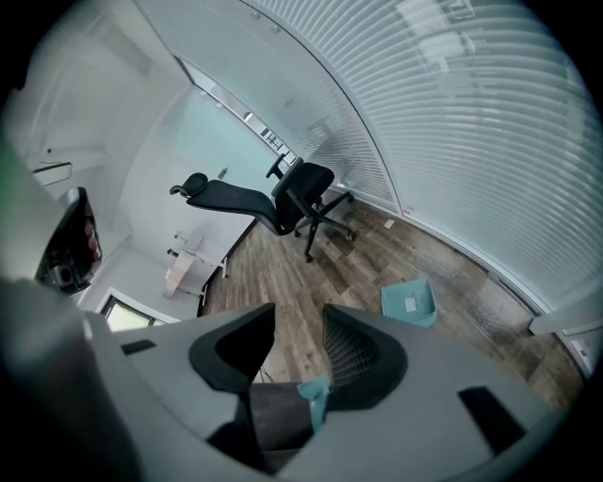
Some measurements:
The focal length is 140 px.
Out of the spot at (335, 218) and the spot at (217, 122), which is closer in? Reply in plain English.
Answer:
The spot at (335, 218) is closer.
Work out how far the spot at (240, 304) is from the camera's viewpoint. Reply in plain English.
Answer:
The camera is 5.1 ft from the spot at (240, 304).
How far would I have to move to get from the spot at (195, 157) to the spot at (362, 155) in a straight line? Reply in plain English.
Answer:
Approximately 8.0 ft.
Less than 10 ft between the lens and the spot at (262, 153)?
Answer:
Yes.
